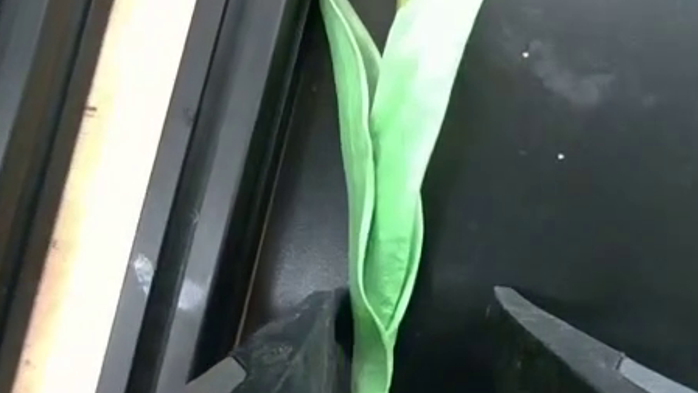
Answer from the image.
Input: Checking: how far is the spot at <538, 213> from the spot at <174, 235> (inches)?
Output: Roughly 3.5 inches
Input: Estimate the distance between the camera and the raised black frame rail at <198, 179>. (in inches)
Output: Roughly 5.0 inches
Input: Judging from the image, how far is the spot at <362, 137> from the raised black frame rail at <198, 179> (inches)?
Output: Roughly 1.7 inches
